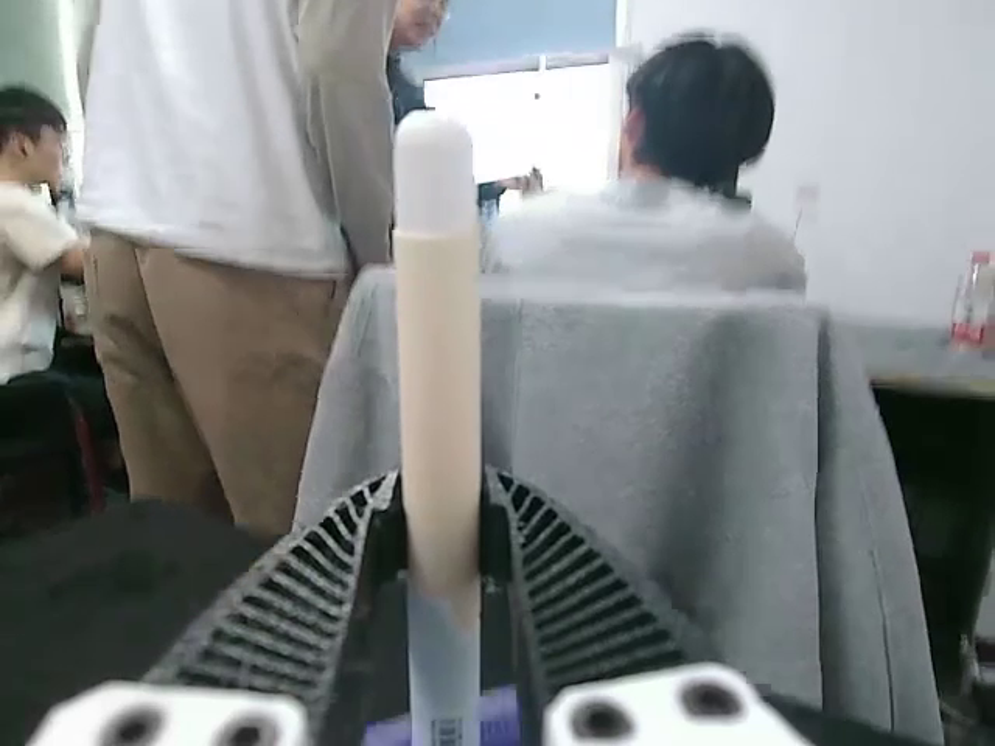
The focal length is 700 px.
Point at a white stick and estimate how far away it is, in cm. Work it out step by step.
Position in the image: (437, 237)
Edges: (402, 429), (479, 428)
Size in pixels = √((479 − 402)² + (429 − 428)²) = 77 px
Actual size ≈ 1.2 cm
Depth = focal length × actual size ÷ size in pixels = 700 × 1.2 ÷ 77 = 10.9 cm
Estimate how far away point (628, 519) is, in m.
0.608
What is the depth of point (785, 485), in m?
0.565
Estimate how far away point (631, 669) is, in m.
0.082
